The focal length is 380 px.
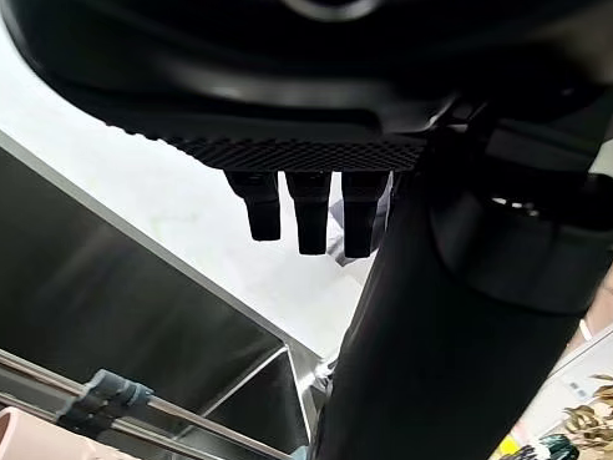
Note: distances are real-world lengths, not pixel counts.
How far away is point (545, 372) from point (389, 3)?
6.6cm

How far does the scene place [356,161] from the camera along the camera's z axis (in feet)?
0.269

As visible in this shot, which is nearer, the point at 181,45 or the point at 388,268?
the point at 181,45

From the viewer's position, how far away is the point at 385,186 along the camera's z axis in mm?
126

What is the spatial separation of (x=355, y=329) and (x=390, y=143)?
0.138ft

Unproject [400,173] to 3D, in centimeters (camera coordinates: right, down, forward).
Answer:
(2.3, -1.4, 9.0)

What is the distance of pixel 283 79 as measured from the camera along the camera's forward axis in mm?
56

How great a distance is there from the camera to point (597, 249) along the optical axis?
0.053 metres

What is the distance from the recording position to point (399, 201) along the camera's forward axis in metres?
0.074

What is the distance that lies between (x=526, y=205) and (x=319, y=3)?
41 millimetres

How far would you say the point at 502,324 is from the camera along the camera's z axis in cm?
6.0

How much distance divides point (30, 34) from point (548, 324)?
3.37 inches

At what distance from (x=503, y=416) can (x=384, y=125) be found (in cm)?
5.9

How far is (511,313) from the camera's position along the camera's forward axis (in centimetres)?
5.9

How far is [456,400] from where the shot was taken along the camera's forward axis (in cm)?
6.9

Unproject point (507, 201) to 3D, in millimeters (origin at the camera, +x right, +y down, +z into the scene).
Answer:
(31, -4, 55)

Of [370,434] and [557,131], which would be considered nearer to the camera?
[557,131]

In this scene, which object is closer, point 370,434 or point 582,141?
point 582,141

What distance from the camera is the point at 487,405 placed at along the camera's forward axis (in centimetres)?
6.8

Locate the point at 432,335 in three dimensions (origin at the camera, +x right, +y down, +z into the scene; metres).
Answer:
(0.023, 0.019, 0.066)
